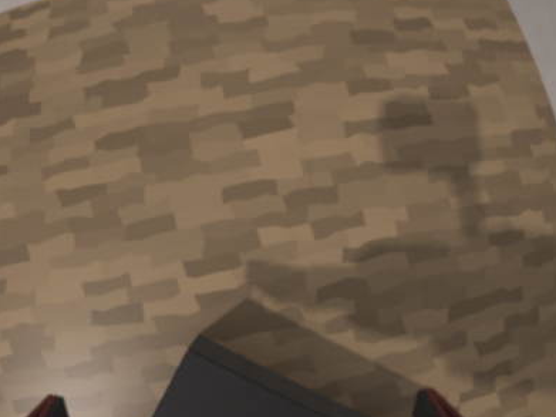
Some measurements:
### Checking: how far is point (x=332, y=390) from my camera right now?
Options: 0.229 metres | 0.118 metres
0.229 metres

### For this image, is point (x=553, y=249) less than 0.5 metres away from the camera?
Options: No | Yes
Yes

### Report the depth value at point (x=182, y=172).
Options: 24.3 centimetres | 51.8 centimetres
24.3 centimetres

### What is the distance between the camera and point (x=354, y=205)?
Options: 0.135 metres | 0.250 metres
0.250 metres

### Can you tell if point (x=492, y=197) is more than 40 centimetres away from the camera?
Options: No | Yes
No

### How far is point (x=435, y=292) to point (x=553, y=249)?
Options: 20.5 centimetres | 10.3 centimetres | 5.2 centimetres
10.3 centimetres

